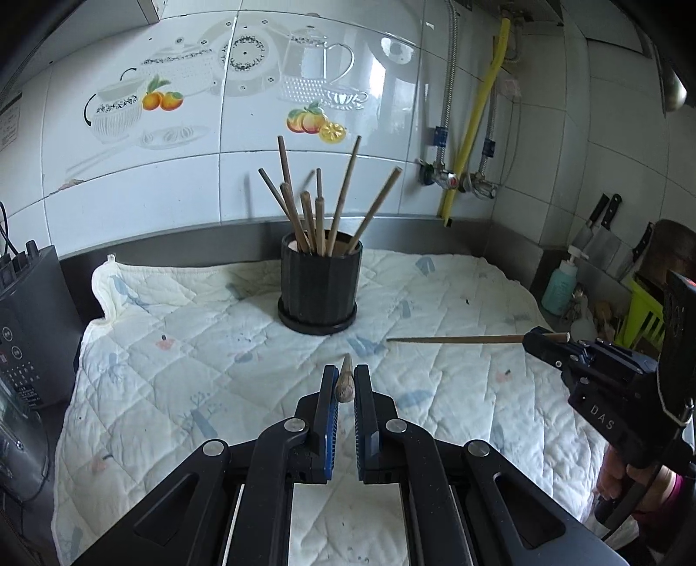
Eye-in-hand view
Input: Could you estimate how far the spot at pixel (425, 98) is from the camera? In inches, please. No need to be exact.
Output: 15 in.
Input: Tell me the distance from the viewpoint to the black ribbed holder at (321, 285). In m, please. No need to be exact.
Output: 0.32 m.
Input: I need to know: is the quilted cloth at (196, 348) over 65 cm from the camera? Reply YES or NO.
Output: NO.
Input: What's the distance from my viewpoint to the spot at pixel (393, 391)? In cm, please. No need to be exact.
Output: 28 cm.
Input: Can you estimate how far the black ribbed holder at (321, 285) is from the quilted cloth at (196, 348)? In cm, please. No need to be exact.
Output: 18 cm.
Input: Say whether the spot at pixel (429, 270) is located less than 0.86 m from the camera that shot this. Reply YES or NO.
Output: YES.
